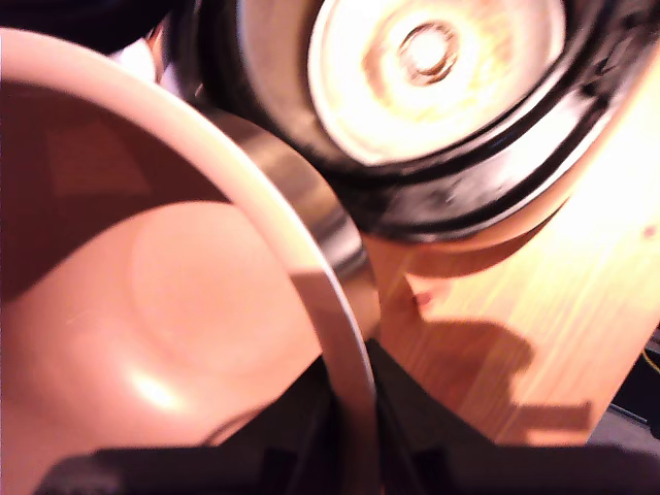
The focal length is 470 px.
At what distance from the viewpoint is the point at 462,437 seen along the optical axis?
0.080 metres

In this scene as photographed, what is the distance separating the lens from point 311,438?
8.4cm

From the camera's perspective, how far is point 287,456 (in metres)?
0.073

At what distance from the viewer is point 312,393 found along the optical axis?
0.099 m

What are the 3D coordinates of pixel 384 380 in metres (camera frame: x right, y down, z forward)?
(0.011, 0.030, 0.104)

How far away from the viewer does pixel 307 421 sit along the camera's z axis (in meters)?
0.088

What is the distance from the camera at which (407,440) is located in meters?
0.080

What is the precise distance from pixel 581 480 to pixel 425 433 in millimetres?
33

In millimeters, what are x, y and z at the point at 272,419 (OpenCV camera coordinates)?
(-12, 33, 89)

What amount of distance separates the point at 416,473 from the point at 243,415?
0.361 ft

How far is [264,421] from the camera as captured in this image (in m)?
0.089

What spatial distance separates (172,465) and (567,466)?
0.152ft

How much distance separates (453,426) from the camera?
0.084m

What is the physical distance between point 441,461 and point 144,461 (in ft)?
0.121

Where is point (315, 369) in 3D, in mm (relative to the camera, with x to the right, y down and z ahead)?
(-4, 30, 111)

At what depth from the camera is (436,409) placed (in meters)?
0.091
